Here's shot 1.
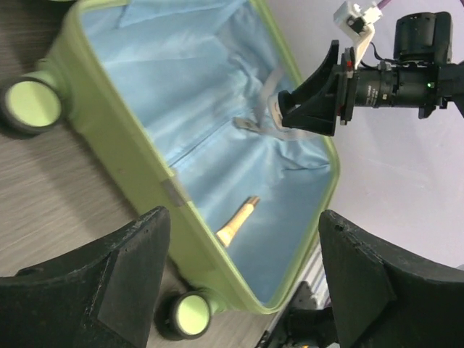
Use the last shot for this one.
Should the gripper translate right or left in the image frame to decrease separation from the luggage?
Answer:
Left
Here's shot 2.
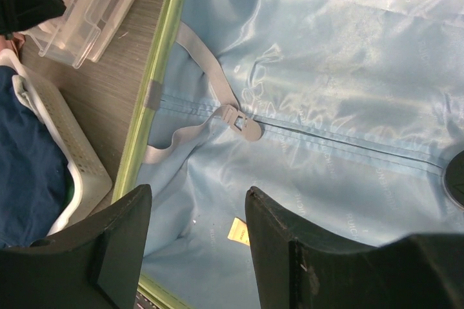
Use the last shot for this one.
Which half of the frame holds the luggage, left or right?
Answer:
Right
